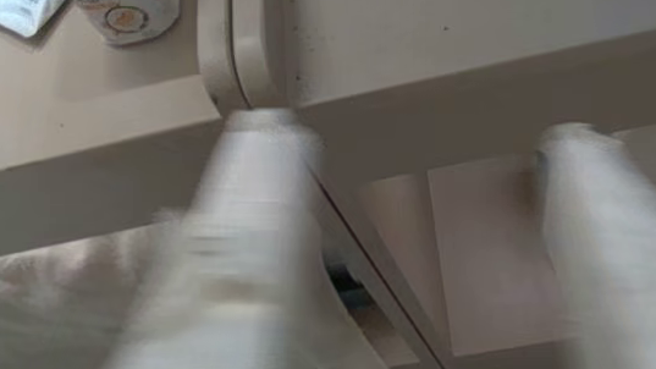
The estimated depth of the spot at pixel column 466, row 3 from the camera is 364 millimeters.
The depth at the spot at pixel column 362, row 15 is 379 millimeters.
The camera sees the spot at pixel column 510, row 39 at a depth of 349 millimeters.
The nearer to the camera, of the spot at pixel column 102, row 127 and the spot at pixel column 335, row 330, is the spot at pixel column 102, row 127.
The estimated distance from the spot at pixel column 362, row 15 to the spot at pixel column 624, row 54 is 121 millimeters.
The estimated depth of the spot at pixel column 624, row 54 from the camera is 344 millimeters.
